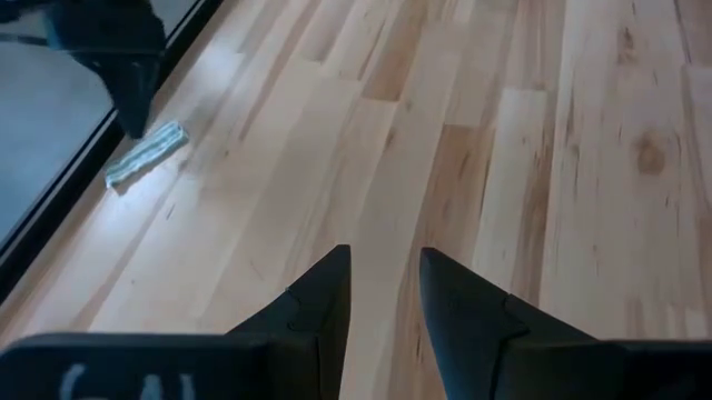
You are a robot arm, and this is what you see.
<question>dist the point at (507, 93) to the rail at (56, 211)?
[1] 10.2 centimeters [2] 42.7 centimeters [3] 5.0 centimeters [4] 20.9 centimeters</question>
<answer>[2]</answer>
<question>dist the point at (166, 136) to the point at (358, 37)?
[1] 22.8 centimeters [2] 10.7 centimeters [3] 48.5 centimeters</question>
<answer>[1]</answer>
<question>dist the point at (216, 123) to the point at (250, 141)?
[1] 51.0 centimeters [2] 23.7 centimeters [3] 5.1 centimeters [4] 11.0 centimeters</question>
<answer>[3]</answer>
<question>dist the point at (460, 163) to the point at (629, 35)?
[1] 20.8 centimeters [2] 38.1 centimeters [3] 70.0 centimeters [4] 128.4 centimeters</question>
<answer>[1]</answer>
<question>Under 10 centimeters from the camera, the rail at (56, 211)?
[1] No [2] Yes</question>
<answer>[1]</answer>
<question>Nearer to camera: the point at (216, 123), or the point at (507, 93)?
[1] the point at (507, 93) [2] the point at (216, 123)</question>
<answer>[1]</answer>
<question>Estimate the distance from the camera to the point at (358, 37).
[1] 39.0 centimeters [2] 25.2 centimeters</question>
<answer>[1]</answer>
